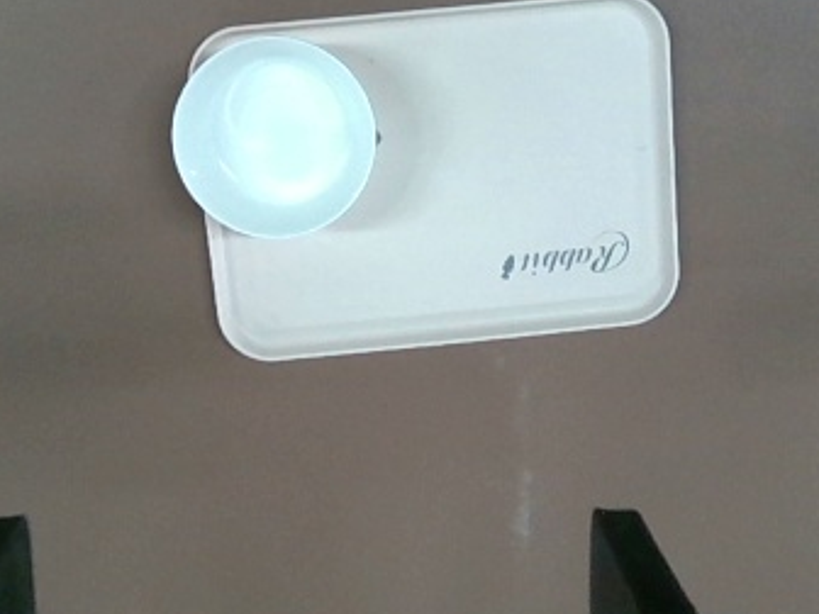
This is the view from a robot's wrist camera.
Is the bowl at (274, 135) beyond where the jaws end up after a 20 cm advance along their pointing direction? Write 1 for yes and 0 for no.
1
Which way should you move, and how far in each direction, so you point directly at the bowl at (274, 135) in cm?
5.4 left, 4.9 up
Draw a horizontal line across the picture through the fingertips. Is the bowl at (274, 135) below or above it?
above
